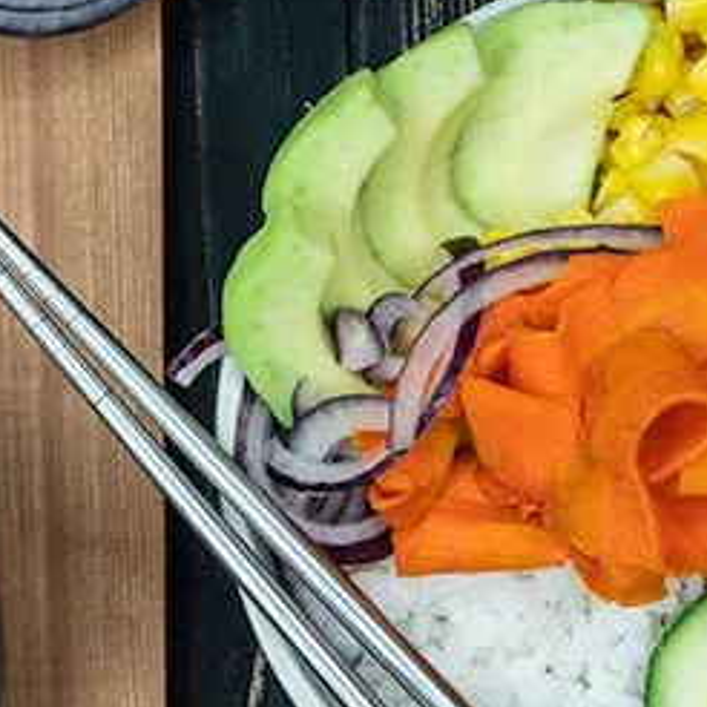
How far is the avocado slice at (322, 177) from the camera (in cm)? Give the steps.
Edge pixels: (361, 70), (366, 306)
Actual size ≈ 3.8 cm
Apparent size = √((366 - 361)² + (306 - 70)²) = 236 px
Focal length ≈ 3540 px
Distance = focal length × actual size / apparent size = 3540 × 3.8 / 236 = 57.0 cm
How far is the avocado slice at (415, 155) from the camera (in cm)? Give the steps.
Edge pixels: (424, 40), (415, 285)
Actual size ≈ 4.0 cm
Apparent size = √((424 - 415)² + (285 - 40)²) = 245 px
Distance = focal length × actual size / apparent size = 3540 × 4.0 / 245 = 57.8 cm
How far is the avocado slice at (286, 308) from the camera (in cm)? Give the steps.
Edge pixels: (268, 218), (323, 399)
Actual size ≈ 3.0 cm
Apparent size = √((323 - 268)² + (399 - 218)²) = 189 px
Distance = focal length × actual size / apparent size = 3540 × 3.0 / 189 = 56.2 cm
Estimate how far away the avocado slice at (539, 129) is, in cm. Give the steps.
Edge pixels: (550, 1), (550, 226)
Actual size ≈ 3.6 cm
Apparent size = 226 - 1 = 225 px
Distance = focal length × actual size / apparent size = 3540 × 3.6 / 225 = 56.6 cm
